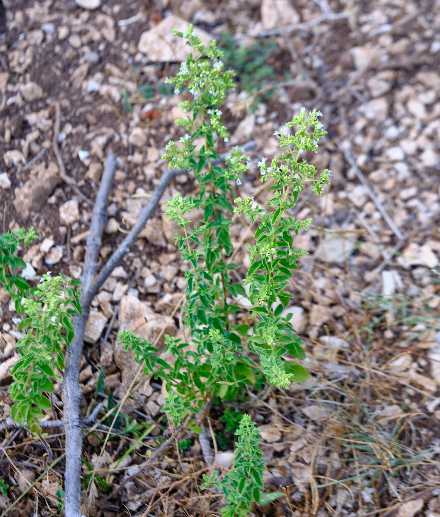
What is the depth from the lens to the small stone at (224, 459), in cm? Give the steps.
Edge pixels: (215, 457), (234, 457)
Physical span parallel to the image plane ≈ 9.1 cm
Span in pixels = 234 - 215 = 19 px
Focal length ≈ 390 px
Distance = focal length · physical span / span in pixels = 390 · 9.1 / 19 = 186.8 cm
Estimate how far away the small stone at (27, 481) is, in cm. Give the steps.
Edge pixels: (23, 467), (23, 491)
Physical span parallel to the image plane ≈ 11.0 cm
Span in pixels = 491 - 467 = 24 px
Distance = focal length · physical span / span in pixels = 390 · 11.0 / 24 = 178.8 cm
